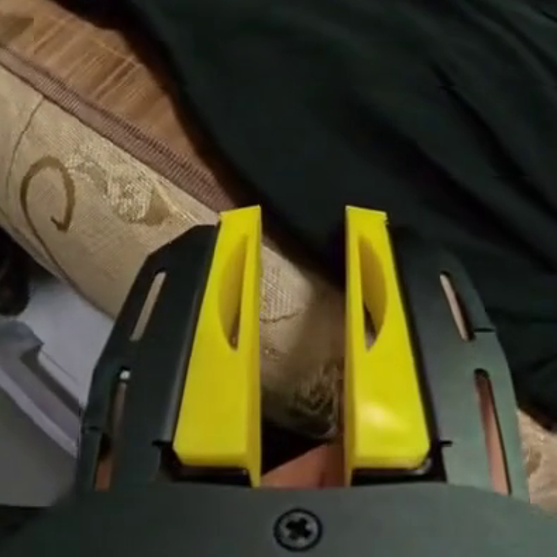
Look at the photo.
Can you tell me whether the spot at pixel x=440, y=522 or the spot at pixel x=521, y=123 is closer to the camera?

spot at pixel x=440, y=522

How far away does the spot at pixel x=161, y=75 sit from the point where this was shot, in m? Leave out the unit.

0.22

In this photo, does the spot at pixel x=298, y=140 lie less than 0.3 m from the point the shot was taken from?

Yes.

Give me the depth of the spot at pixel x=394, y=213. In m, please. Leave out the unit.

0.21

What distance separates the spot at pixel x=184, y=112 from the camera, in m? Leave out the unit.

0.22

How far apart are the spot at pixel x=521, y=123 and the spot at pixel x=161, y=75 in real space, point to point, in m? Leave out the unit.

0.25

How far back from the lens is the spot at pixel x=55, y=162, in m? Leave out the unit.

0.21

